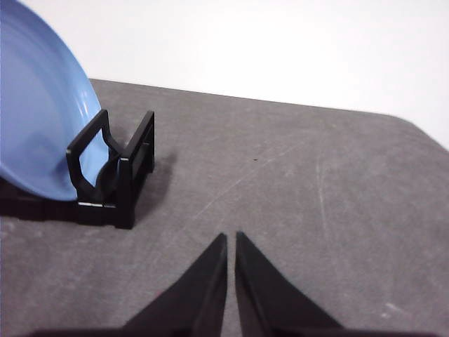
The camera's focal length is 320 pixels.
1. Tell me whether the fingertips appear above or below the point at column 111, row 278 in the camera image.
above
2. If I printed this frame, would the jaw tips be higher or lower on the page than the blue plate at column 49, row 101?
lower
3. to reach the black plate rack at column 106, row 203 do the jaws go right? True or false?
false
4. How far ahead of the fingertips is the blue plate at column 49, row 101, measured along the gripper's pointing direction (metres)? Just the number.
0.246
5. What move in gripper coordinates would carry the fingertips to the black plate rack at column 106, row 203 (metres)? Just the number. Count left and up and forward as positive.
(0.121, -0.073, 0.174)
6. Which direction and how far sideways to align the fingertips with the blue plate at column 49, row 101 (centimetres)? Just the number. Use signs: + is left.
19.8
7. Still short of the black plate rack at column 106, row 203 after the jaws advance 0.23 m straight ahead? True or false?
false
